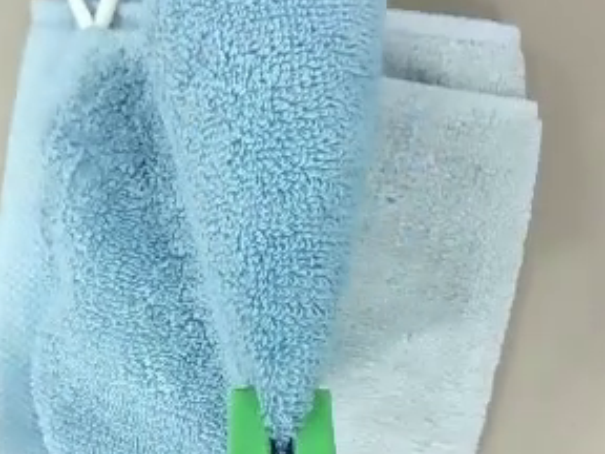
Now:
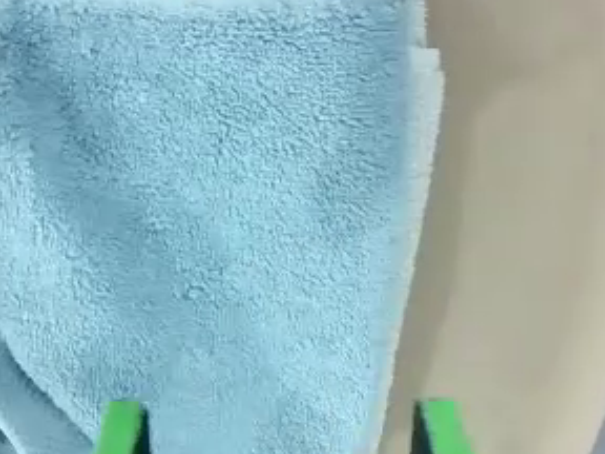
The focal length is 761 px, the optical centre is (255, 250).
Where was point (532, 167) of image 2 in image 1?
[600, 207]
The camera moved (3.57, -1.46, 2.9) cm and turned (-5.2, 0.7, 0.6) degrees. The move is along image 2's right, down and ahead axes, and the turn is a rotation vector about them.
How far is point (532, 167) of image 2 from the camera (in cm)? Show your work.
In image 1: (600, 207)
Lens distortion: too large to triangulate
Depth by eye ≈ 23.3 cm
